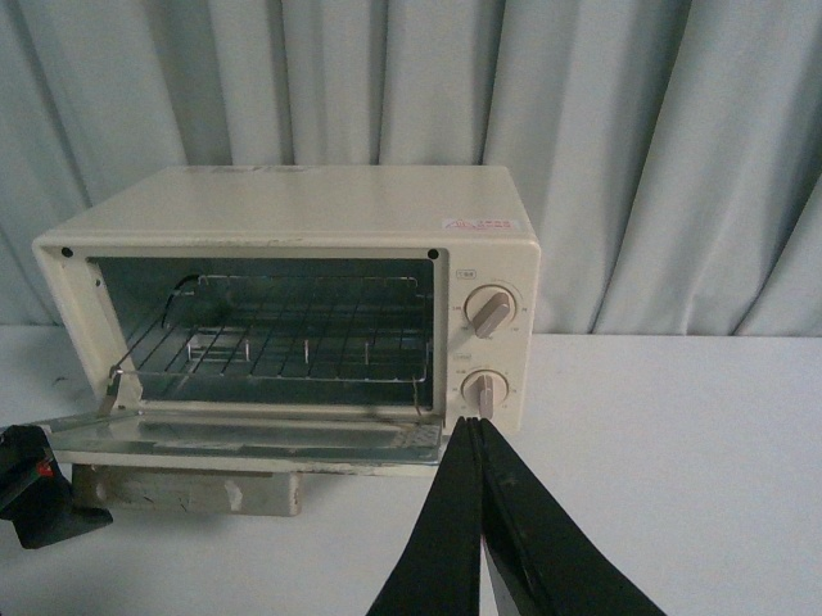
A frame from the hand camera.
**Before I pick it up, is the boxy cream oven @ x=361, y=288 wider than 0.86 m?
[A] No
[B] Yes**
[A]

**What's the depth of the boxy cream oven @ x=361, y=288 in this frame?
[A] 1.258 m
[B] 2.762 m
[C] 0.261 m
[D] 0.573 m**
[D]

